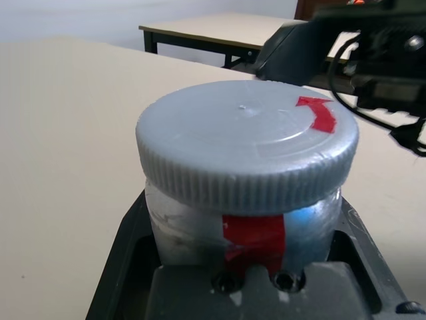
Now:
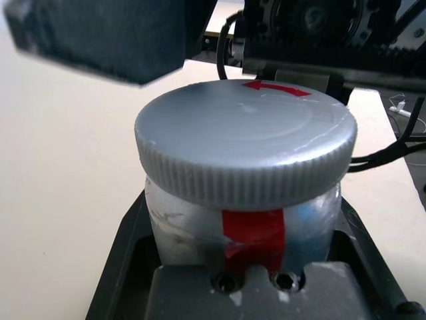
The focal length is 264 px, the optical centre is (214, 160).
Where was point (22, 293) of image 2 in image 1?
[70, 275]
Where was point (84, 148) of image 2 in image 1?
[127, 146]
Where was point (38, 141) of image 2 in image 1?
[87, 137]
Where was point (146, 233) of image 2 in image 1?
on the gripper
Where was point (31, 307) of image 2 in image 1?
[78, 289]
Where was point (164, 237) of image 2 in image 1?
on the gripper
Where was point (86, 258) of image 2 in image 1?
hidden
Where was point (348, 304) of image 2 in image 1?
on the gripper
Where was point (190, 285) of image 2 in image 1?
on the gripper
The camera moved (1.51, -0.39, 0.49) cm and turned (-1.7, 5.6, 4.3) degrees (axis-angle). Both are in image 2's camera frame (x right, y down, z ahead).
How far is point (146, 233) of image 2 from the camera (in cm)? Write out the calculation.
Same point in image 1: it moves with the camera, so can't triangulate
Estimated depth ≈ 8.5 cm
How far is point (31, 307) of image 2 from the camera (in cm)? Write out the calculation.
Same point in image 1: (78, 289)
Lens distortion: small
Without the rotation = (78, 289) rotated by (1.7, -5.6, -4.3) degrees = (56, 297)
Shift in x = 56 − 31 = 25 px
Pixels from centre = 56 − 214 = -158 px
Depth = (focal length × move right − pixels from centre × move ahead) ÷ shift = (264 × 1.51 − (-158) × 0.49) ÷ 25 = (398.64 − (-77.42)) ÷ 25 = 476.06 ÷ 25 = 19.0 cm
